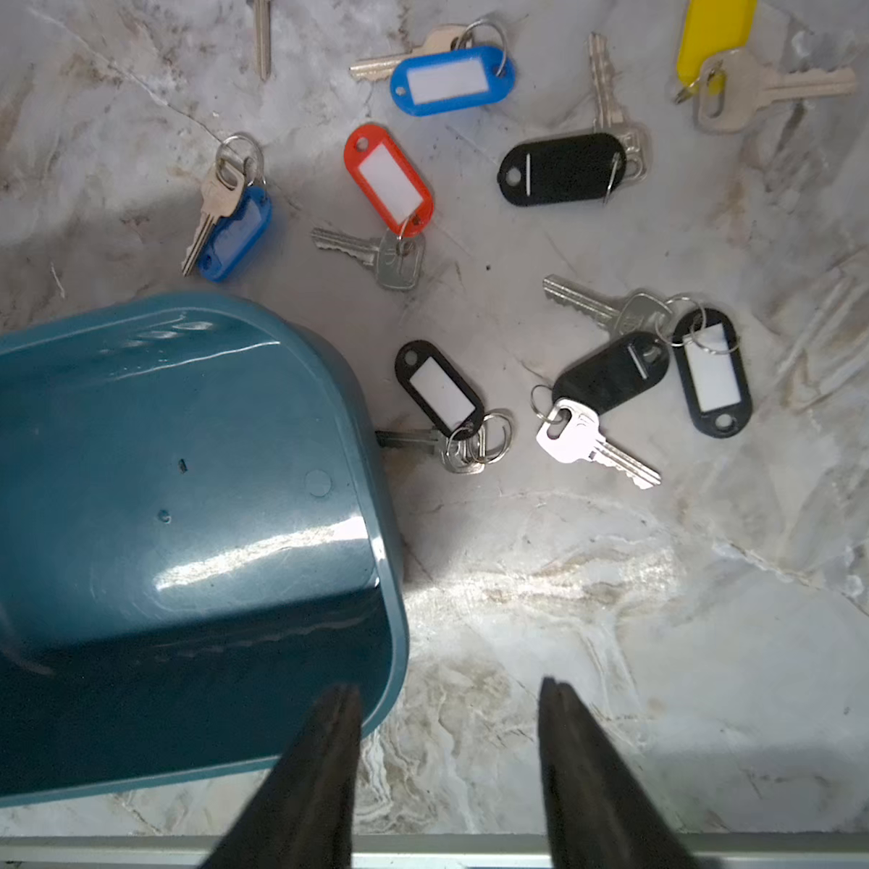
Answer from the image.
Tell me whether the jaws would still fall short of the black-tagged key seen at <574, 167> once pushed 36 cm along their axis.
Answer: Nope
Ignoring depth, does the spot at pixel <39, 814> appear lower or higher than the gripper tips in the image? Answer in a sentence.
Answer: The spot at pixel <39, 814> is lower in the image.
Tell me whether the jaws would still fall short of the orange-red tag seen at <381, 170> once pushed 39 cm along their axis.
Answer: Nope
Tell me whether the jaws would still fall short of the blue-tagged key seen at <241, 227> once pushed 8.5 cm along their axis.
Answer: Yep
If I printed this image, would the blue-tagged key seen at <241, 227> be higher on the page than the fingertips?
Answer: Yep.
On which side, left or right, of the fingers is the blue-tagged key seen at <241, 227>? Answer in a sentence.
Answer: Relative to my fingers, the blue-tagged key seen at <241, 227> is on my left.
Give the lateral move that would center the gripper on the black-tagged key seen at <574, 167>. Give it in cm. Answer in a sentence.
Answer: Laterally, the black-tagged key seen at <574, 167> lies away from the gripper tips by 4.5 cm right.
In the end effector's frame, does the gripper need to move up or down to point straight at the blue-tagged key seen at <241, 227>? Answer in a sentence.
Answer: In the end effector's frame, the vertical direction toward the blue-tagged key seen at <241, 227> is up.
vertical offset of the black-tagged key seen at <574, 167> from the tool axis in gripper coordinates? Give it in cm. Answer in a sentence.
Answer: The gripper's vertical error to the black-tagged key seen at <574, 167>, expressed in its own frame, is 8.9 cm up.
